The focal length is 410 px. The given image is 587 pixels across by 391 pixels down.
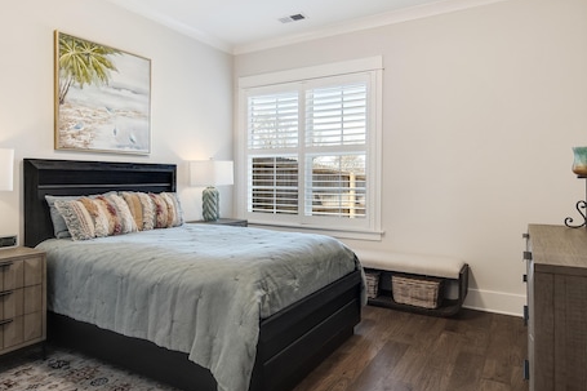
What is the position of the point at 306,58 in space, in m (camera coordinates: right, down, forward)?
(0.14, -1.52, 4.61)

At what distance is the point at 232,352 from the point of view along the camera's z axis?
188 cm

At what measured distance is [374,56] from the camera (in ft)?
13.8

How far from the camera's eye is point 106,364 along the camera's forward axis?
2589 millimetres

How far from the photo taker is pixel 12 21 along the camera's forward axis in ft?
9.53

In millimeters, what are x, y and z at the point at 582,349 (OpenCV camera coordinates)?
(850, 452, 1242)

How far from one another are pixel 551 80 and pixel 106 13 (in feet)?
12.5

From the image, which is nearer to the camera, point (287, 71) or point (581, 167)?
point (581, 167)

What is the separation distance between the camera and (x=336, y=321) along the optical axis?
283 cm

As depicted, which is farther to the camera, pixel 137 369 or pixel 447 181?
pixel 447 181

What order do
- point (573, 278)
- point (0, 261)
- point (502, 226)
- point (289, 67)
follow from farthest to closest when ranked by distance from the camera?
point (289, 67)
point (502, 226)
point (0, 261)
point (573, 278)

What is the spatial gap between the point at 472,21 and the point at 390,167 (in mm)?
1477

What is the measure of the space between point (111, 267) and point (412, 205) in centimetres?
279

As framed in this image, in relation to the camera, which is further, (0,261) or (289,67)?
(289,67)

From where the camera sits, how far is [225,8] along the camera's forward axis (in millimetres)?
3944

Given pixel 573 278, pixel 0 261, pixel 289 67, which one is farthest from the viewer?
pixel 289 67

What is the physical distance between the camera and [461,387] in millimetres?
2375

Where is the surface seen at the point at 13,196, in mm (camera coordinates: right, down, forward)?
(-2049, 9, 2962)

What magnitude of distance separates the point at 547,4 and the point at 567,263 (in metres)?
3.04

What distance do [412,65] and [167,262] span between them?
301 cm

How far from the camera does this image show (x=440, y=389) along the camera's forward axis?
7.75 feet

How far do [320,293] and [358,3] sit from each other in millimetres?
2736

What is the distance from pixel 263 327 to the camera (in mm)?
2000
